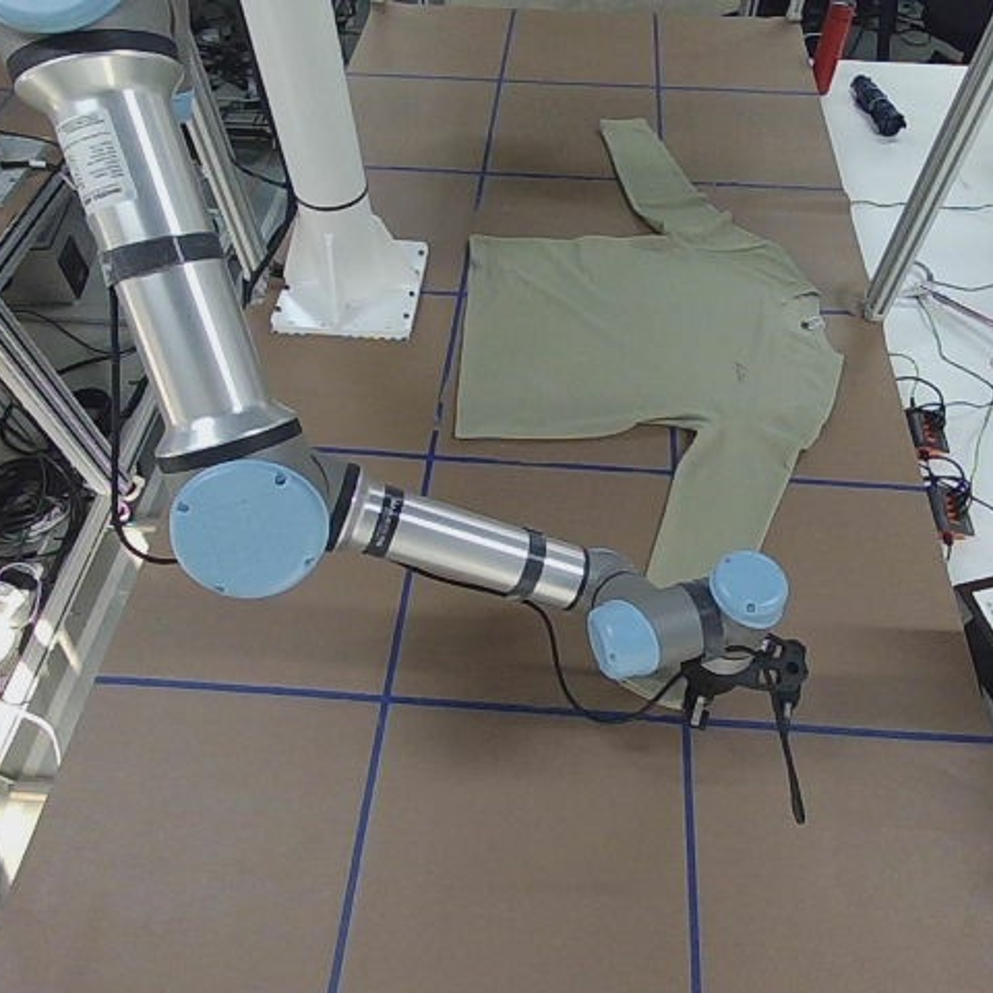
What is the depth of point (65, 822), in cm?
93.4
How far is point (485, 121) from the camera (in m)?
1.849
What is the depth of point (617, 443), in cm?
126.9
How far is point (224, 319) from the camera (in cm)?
59.2
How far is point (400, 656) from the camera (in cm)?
105.7
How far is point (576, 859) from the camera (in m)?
0.910
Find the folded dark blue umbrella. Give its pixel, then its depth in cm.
(880, 108), 199.9 cm
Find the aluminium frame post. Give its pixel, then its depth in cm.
(979, 85), 107.3 cm
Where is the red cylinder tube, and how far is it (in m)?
(832, 38), 1.978 m
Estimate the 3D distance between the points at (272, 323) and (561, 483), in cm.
63.6
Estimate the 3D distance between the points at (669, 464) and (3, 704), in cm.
159.6
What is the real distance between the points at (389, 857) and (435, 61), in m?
1.892
